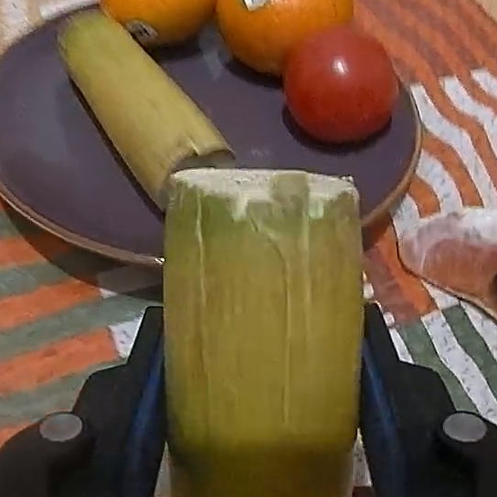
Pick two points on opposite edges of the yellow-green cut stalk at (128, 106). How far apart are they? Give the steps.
True span ≈ 3.2 cm
Opposite edges: (101, 128), (168, 77)
Apparent span = √((168 - 101)² + (128 - 77)²) = 84 px
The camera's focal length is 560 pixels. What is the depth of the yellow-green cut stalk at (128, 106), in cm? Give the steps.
Distance = focal length · true span / apparent span = 560 · 3.2 / 84 = 21.3 cm
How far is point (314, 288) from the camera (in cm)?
9.2
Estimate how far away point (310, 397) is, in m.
0.09
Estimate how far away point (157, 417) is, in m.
0.09
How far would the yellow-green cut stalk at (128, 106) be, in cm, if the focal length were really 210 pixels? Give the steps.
Distance = focal length · true span / apparent span = 210 · 3.2 / 84 = 8.0 cm
